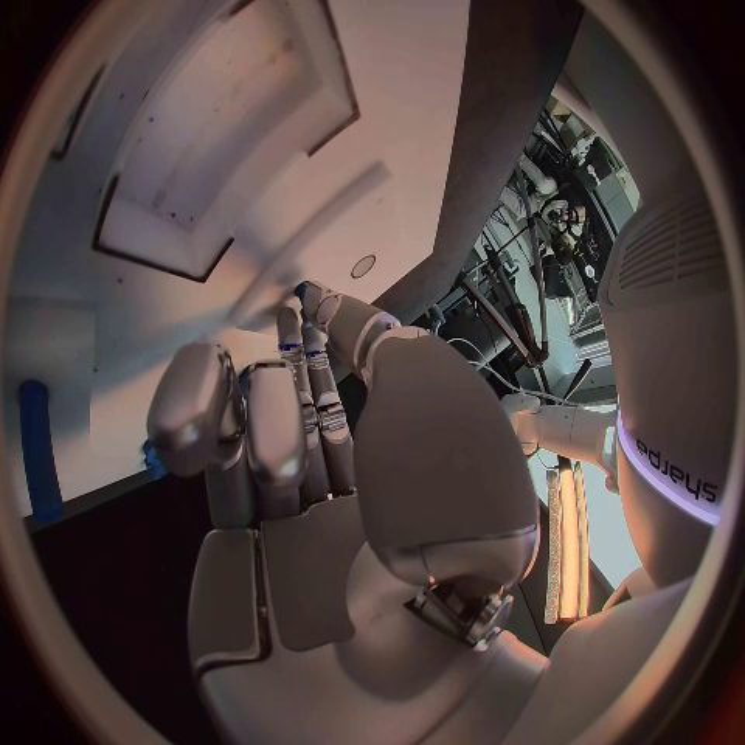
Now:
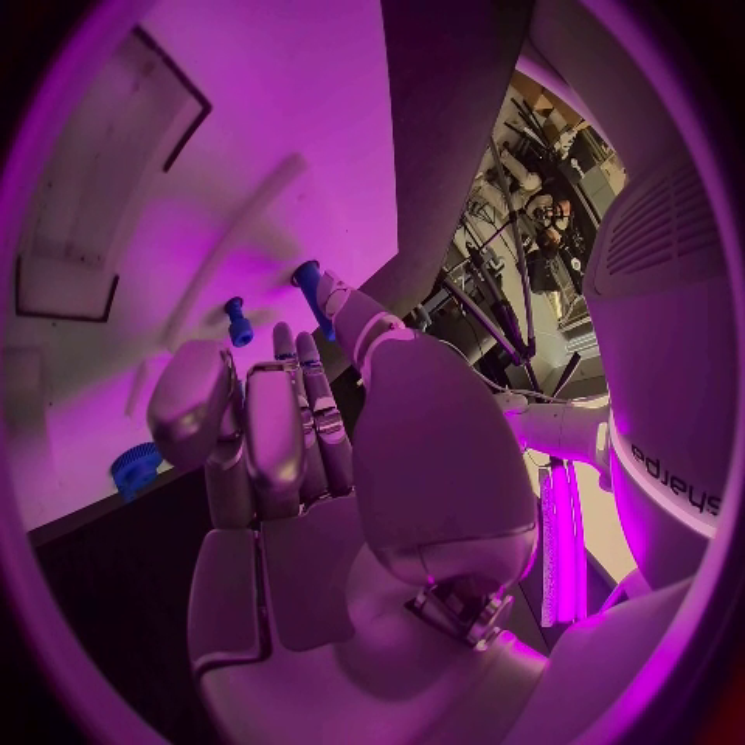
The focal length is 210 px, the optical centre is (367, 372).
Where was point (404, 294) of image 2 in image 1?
[426, 292]
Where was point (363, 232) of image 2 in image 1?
[412, 234]
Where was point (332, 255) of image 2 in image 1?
[386, 253]
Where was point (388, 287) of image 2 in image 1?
[415, 286]
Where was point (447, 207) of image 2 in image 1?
[477, 214]
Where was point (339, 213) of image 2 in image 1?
[399, 217]
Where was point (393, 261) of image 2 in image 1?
[425, 261]
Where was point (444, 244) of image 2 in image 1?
[469, 247]
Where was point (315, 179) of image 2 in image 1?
[390, 186]
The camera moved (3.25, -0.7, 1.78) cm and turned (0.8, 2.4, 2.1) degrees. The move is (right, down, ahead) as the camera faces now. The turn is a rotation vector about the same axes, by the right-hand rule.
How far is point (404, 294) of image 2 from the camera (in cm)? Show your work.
Match in image 1: (426, 292)
Lens distortion: too large to triangulate
Estimated depth ~ 41.7 cm
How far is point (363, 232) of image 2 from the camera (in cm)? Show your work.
Match in image 1: (412, 234)
Lens distortion: too large to triangulate
Estimated depth ~ 15.6 cm
